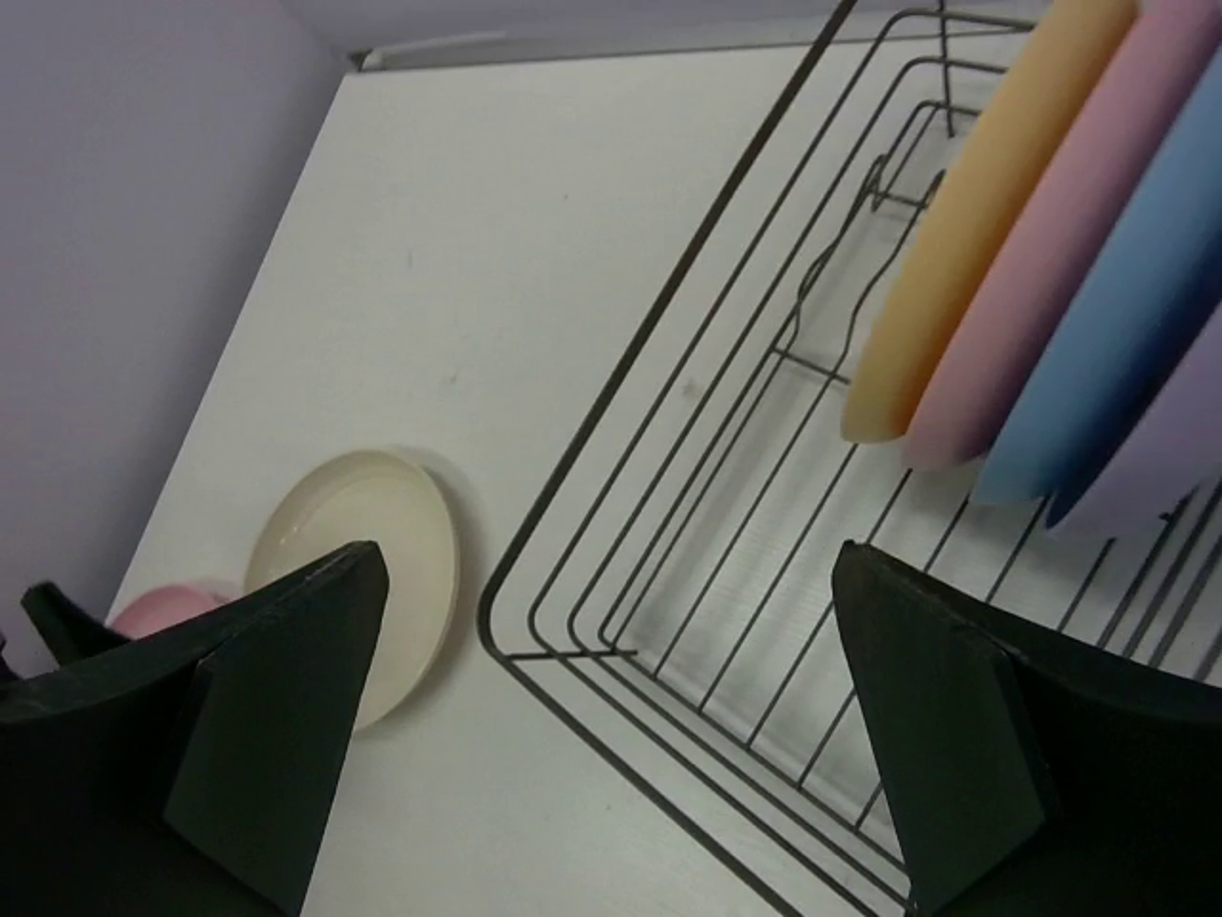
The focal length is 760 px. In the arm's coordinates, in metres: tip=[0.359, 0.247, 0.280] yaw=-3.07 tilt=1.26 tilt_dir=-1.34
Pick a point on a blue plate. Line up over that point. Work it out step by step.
Blue plate: at (1148, 325)
Going straight down, the gripper lands at: (847, 672)
Offset right in the image ≈ 0.120 m
Offset up in the image ≈ 0.072 m
Image right, in the arm's axes = (cos(yaw), sin(yaw)) = (cos(-3.07), sin(-3.07)) = (-0.997, -0.072)
Image up, in the arm's axes = (-sin(yaw), cos(yaw)) = (0.072, -0.997)
Move = offset right × image right + offset up × image up = 0.120 × (-0.997, -0.072) + 0.072 × (0.072, -0.997) = (-0.114, -0.080) m
Target = tip + move = (0.359, 0.247) + (-0.114, -0.080) = (0.245, 0.167) m
Distance to move = √((-0.114)² + (-0.080)²) = 0.139 m
Lined up before the move (within 0.02 m)? 0.139 ≥ 0.02, so no
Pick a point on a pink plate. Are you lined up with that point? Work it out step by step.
Pink plate: at (1070, 249)
Going straight down, the gripper lands at: (847, 672)
Offset right in the image ≈ 0.105 m
Offset up in the image ≈ 0.096 m
Image right, in the arm's axes = (cos(yaw), sin(yaw)) = (cos(-3.07), sin(-3.07)) = (-0.997, -0.072)
Image up, in the arm's axes = (-sin(yaw), cos(yaw)) = (0.072, -0.997)
Move = offset right × image right + offset up × image up = 0.105 × (-0.997, -0.072) + 0.096 × (0.072, -0.997) = (-0.098, -0.103) m
Target = tip + move = (0.359, 0.247) + (-0.098, -0.103) = (0.261, 0.144) m
Distance to move = √((-0.098)² + (-0.103)²) = 0.142 m
Lined up (within 0.02 m)? 0.142 ≥ 0.02, so no
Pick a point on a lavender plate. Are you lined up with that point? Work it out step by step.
Lavender plate: at (1175, 478)
Going straight down, the gripper lands at: (847, 672)
Offset right in the image ≈ 0.125 m
Offset up in the image ≈ 0.039 m
Image right, in the arm's axes = (cos(yaw), sin(yaw)) = (cos(-3.07), sin(-3.07)) = (-0.997, -0.072)
Image up, in the arm's axes = (-sin(yaw), cos(yaw)) = (0.072, -0.997)
Move = offset right × image right + offset up × image up = 0.125 × (-0.997, -0.072) + 0.039 × (0.072, -0.997) = (-0.122, -0.048) m
Target = tip + move = (0.359, 0.247) + (-0.122, -0.048) = (0.237, 0.199) m
Distance to move = √((-0.122)² + (-0.048)²) = 0.131 m
Lined up (within 0.02 m)? 0.131 ≥ 0.02, so no
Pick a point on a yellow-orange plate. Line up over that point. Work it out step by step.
Yellow-orange plate: at (972, 211)
Going straight down, the gripper lands at: (847, 672)
Offset right in the image ≈ 0.083 m
Offset up in the image ≈ 0.115 m
Image right, in the arm's axes = (cos(yaw), sin(yaw)) = (cos(-3.07), sin(-3.07)) = (-0.997, -0.072)
Image up, in the arm's axes = (-sin(yaw), cos(yaw)) = (0.072, -0.997)
Move = offset right × image right + offset up × image up = 0.083 × (-0.997, -0.072) + 0.115 × (0.072, -0.997) = (-0.074, -0.121) m
Target = tip + move = (0.359, 0.247) + (-0.074, -0.121) = (0.285, 0.126) m
Distance to move = √((-0.074)² + (-0.121)²) = 0.142 m
Lined up before the move (within 0.02 m)? 0.142 ≥ 0.02, so no
